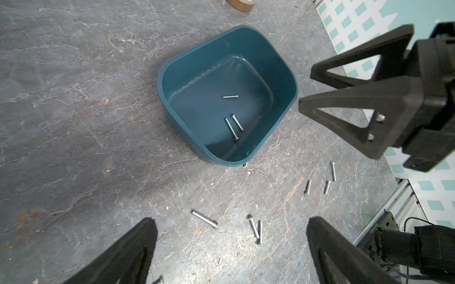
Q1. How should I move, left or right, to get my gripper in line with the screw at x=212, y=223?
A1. left

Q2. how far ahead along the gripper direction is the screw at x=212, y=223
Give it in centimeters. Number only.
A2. 8.8

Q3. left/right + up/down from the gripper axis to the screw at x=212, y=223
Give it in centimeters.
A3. left 2.4 and down 11.6

